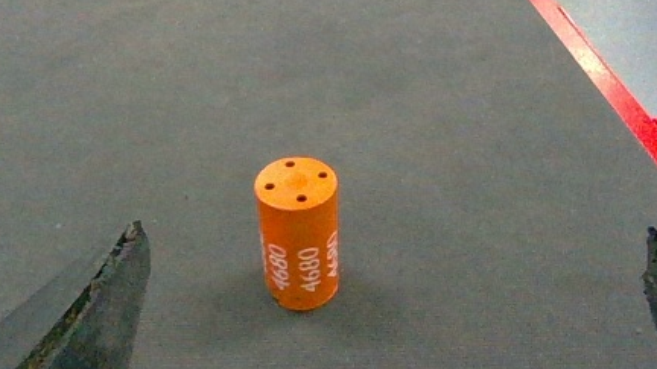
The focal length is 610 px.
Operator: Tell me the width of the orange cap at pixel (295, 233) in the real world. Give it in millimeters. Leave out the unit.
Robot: 42
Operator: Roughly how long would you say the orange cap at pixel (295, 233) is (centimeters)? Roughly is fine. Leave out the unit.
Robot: 9
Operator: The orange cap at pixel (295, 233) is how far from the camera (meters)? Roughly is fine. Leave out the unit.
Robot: 0.31
